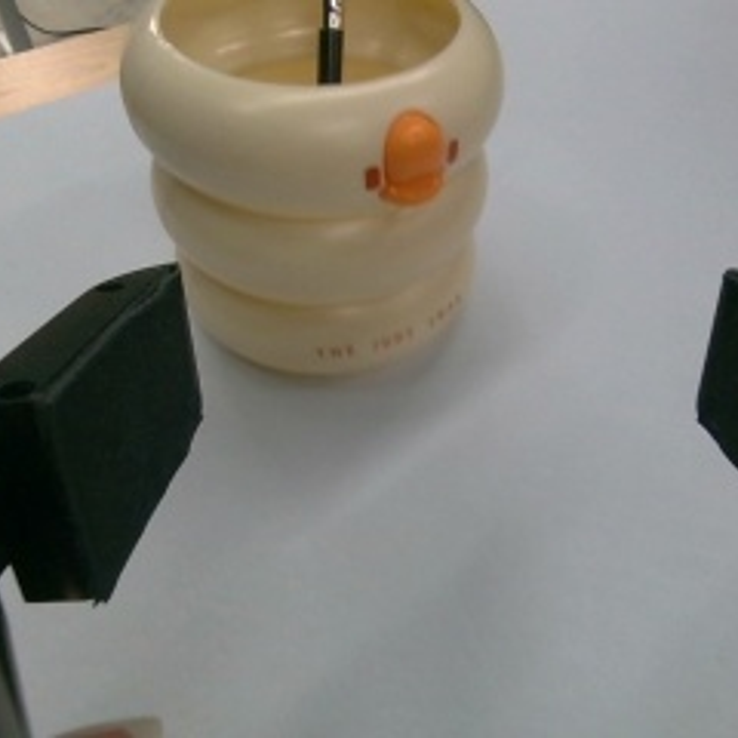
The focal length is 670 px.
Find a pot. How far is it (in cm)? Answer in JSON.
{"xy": [315, 186], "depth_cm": 15.6}
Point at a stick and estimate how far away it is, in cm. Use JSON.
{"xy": [330, 38], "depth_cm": 18.9}
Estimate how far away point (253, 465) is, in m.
0.20
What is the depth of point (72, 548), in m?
0.07
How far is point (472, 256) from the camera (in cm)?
23.1
